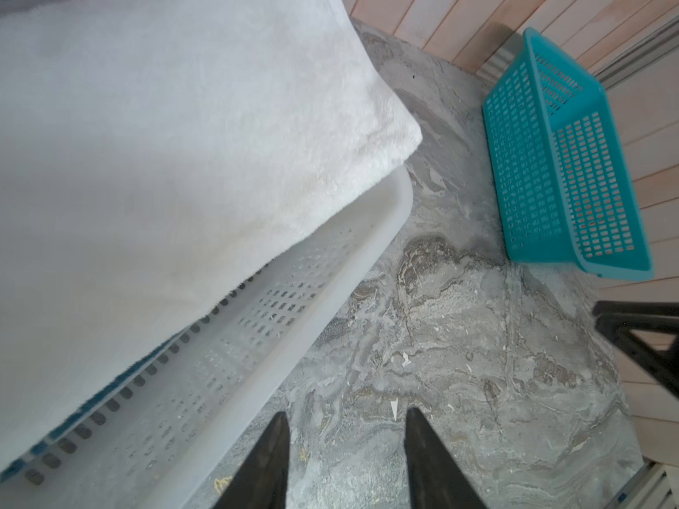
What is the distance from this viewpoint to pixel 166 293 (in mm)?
169

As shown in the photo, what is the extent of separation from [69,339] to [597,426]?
689 mm

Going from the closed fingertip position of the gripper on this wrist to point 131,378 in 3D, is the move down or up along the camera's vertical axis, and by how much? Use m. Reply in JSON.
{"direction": "down", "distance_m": 0.029}

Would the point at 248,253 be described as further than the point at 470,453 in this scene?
No

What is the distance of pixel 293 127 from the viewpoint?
7.79 inches

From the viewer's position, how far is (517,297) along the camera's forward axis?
1.428ft

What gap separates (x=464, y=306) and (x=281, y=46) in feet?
1.119

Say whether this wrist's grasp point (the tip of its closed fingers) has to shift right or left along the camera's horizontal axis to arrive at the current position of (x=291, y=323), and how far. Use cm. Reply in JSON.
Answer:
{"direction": "left", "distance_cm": 3.1}

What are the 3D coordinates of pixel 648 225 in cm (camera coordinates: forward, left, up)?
(55.1, -61.5, 5.4)

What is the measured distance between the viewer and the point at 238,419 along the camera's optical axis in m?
0.143

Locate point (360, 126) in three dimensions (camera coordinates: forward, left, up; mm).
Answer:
(202, -15, 84)

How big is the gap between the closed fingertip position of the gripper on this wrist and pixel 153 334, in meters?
0.125

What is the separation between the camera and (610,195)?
1.617ft

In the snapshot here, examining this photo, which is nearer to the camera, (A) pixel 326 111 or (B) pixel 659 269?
(A) pixel 326 111

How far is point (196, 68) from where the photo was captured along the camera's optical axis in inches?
7.25

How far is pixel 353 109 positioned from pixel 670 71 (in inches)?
28.26

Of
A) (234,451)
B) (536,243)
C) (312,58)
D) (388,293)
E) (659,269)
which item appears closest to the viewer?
(312,58)

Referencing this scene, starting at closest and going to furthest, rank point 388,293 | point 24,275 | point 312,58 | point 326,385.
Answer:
1. point 24,275
2. point 312,58
3. point 326,385
4. point 388,293

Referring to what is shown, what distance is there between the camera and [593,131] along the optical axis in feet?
1.711

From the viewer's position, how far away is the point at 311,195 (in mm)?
200

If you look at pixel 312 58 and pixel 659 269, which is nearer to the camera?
pixel 312 58

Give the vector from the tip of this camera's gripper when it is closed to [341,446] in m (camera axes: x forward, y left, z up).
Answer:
(0.172, -0.001, -0.116)

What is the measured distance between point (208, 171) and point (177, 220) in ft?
0.117

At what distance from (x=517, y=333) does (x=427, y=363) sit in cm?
18.5

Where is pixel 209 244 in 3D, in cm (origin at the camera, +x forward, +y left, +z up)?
(18.3, 8.2, 0.5)

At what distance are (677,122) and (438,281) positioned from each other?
579mm

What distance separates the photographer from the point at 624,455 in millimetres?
479
